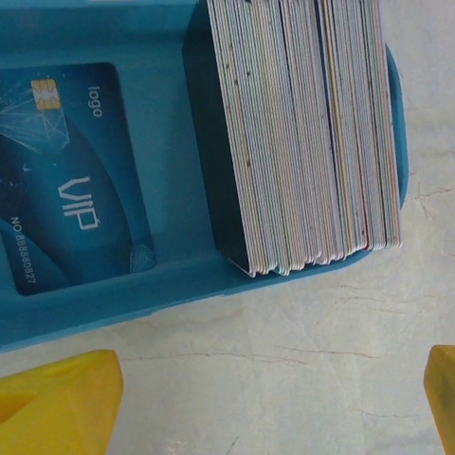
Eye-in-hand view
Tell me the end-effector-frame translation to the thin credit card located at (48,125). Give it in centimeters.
Move the gripper 8.6 centimeters to the left, 4.5 centimeters up and 7.7 centimeters forward.
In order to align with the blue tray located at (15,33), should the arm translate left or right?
Left.
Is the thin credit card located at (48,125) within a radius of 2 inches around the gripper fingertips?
no
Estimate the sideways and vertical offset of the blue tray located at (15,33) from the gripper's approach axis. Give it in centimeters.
The sideways and vertical offset from the gripper's axis to the blue tray located at (15,33) is 8.5 centimeters to the left and 7.6 centimeters up.
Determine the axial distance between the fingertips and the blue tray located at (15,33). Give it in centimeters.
7.0 centimeters more.
